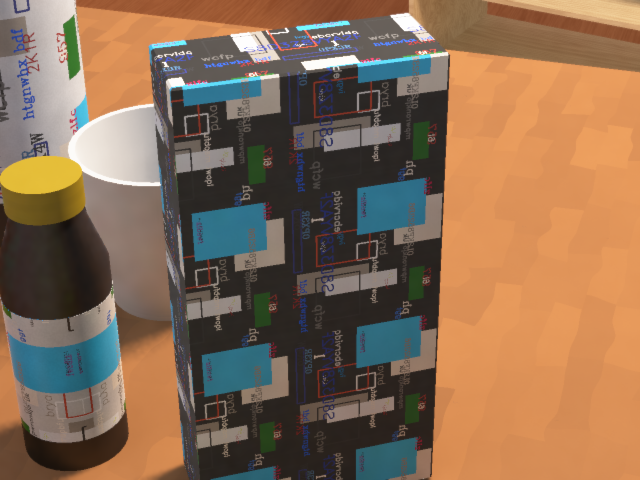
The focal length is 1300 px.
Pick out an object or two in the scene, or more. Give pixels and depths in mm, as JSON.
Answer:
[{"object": "box", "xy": [304, 246], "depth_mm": 445}]

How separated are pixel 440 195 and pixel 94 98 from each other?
431 millimetres

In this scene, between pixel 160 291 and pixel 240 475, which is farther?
pixel 160 291

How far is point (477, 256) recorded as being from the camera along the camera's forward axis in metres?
0.662

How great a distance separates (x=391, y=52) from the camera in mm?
425

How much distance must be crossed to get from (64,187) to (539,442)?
221 millimetres

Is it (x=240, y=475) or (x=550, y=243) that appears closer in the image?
(x=240, y=475)

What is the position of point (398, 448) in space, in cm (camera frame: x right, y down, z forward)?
(3.1, 8.1, 50.5)

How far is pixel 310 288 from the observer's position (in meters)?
0.455

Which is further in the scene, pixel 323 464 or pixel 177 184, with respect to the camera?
pixel 323 464

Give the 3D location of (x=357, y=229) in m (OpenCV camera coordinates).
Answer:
(0.013, -0.004, 0.448)

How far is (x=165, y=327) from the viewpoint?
0.611m

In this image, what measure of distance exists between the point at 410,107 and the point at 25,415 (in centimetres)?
20.7

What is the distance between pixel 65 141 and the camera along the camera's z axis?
633 mm

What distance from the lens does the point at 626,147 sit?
0.765 m

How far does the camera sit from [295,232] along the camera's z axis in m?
0.442

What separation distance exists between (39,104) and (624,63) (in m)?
1.695

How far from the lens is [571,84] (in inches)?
33.18
